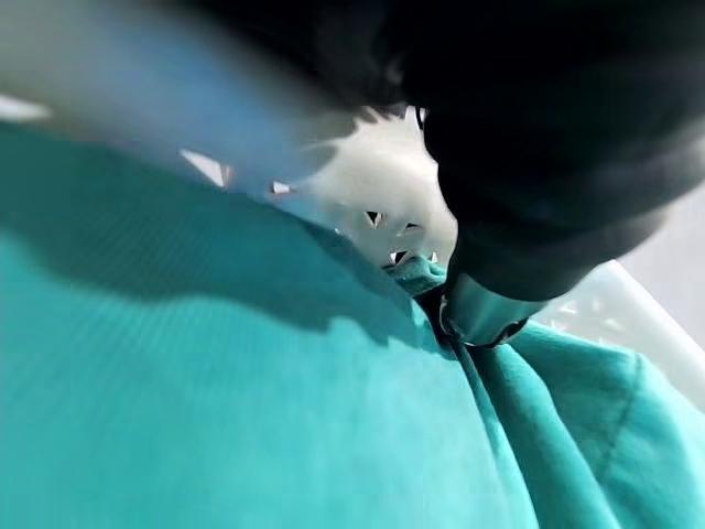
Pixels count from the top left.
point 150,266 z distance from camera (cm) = 6.8
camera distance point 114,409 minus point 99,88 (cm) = -2.1
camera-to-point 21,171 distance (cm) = 6.2
